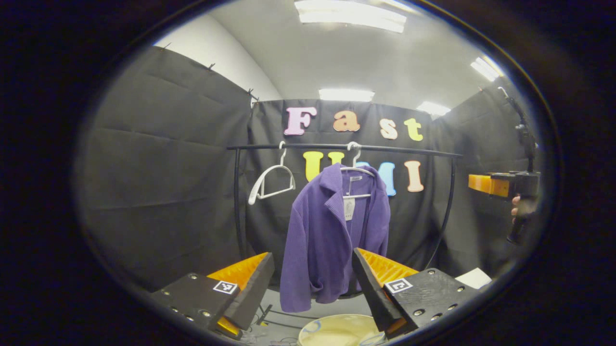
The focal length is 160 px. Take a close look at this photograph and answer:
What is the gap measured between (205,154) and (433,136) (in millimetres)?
2072

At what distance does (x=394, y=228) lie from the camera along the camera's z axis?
1.128 metres

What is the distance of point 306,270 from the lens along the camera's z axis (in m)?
0.376

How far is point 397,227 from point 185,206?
64.13 inches

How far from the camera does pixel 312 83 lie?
2713 mm

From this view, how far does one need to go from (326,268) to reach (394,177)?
1.091 m

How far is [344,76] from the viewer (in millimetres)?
2317

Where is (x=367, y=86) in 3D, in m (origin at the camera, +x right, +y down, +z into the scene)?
(1.265, -2.122, 2.552)

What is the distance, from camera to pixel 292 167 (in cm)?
129.0

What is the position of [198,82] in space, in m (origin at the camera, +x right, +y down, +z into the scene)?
(-0.798, -0.761, 0.697)

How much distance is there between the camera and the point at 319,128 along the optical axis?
1.335 metres

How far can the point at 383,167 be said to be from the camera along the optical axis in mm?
1199

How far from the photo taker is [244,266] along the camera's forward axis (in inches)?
4.08

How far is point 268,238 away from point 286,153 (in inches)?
33.38

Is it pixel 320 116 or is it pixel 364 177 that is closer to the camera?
pixel 364 177

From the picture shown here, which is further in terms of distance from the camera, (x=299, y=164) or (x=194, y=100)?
(x=299, y=164)

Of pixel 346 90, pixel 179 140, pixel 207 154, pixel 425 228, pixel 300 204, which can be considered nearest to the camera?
pixel 300 204

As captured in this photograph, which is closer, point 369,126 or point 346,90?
point 369,126

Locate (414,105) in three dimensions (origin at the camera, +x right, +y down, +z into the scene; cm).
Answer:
(274.4, -204.0, 284.3)

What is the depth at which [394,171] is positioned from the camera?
1.188m

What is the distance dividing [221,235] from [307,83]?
3296 mm

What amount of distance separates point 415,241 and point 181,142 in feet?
6.950

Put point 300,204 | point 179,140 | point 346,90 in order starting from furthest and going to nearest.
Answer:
point 346,90, point 179,140, point 300,204
